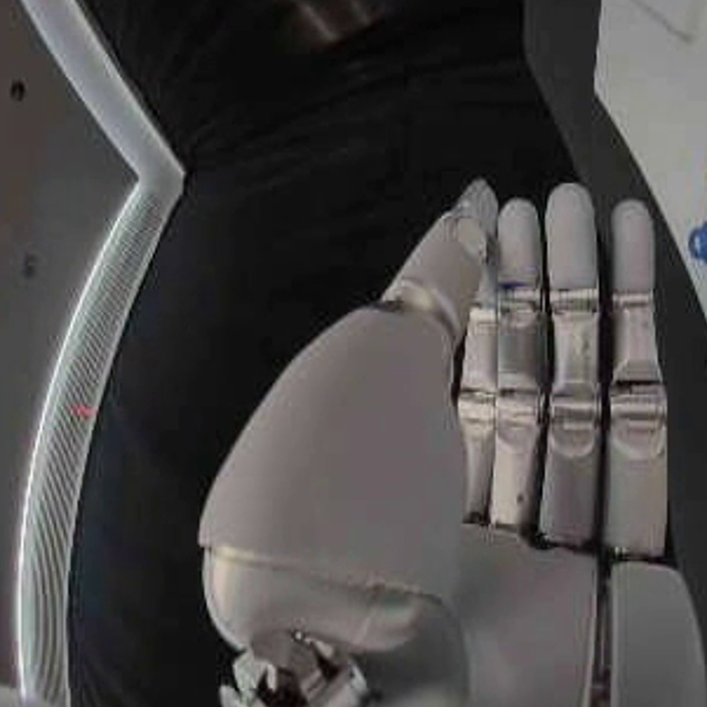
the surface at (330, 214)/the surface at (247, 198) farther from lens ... the surface at (247, 198)
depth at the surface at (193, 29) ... 0.913 metres
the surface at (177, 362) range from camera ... 1.051 metres
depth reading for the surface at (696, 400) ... 0.147 metres
